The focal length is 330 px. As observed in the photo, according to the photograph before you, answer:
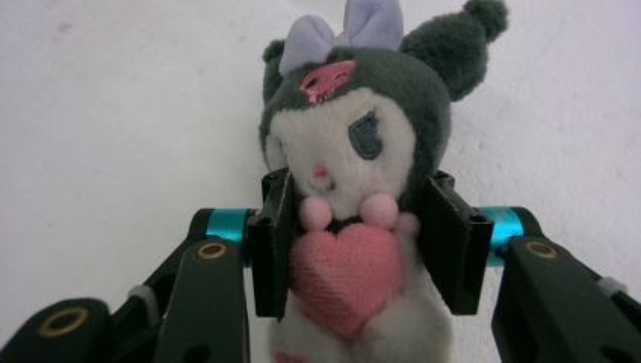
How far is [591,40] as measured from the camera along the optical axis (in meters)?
0.174

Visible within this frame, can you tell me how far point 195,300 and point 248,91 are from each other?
0.151 metres

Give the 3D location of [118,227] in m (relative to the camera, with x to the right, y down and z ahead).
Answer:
(-0.103, 0.024, 0.167)

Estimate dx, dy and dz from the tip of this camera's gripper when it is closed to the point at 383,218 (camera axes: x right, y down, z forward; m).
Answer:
(0.008, 0.003, -0.027)

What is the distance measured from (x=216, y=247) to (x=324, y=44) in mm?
63

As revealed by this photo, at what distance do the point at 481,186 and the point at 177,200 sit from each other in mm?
150

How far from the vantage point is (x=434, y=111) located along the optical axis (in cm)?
8.5

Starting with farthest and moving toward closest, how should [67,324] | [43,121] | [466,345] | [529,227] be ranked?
[43,121] > [466,345] > [529,227] > [67,324]

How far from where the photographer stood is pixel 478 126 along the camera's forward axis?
0.165 meters

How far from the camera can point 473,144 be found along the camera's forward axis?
16.2cm

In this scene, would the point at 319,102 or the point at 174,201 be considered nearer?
the point at 319,102

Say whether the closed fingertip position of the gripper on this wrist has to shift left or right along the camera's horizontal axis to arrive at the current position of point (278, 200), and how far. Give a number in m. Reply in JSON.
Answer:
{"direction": "left", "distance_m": 0.019}

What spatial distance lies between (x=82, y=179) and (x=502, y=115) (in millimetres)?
224

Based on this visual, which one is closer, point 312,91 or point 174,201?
point 312,91

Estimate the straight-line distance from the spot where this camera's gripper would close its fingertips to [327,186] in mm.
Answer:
26

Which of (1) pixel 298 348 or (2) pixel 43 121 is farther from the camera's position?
(2) pixel 43 121

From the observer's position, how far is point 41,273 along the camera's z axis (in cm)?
16.4

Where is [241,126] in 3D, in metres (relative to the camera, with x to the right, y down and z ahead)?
(-0.043, -0.030, 0.180)

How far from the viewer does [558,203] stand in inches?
5.86

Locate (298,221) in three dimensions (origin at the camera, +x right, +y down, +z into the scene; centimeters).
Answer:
(-0.6, 1.1, 9.3)

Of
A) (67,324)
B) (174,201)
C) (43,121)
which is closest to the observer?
(67,324)

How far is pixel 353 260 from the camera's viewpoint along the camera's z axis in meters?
0.080

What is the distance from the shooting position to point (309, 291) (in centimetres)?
8.1

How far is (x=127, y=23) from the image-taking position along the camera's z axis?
21.4 cm

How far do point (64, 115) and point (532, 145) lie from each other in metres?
0.258

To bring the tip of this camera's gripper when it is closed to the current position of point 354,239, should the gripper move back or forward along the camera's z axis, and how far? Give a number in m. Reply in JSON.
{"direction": "back", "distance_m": 0.030}

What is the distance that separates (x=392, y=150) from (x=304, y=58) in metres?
0.037
